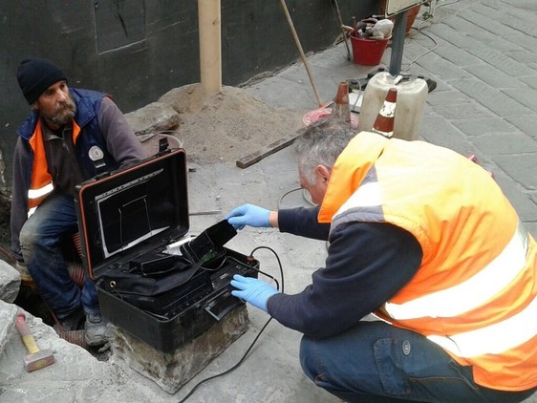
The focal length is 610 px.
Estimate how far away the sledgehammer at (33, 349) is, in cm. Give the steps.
Edge pixels: (21, 311), (38, 370)
True span across the view ≈ 26.4 cm
Apparent span = √((38 - 21)² + (370 - 311)²) = 61 px
Depth = focal length × true span / apparent span = 610 × 26.4 / 61 = 264.0 cm
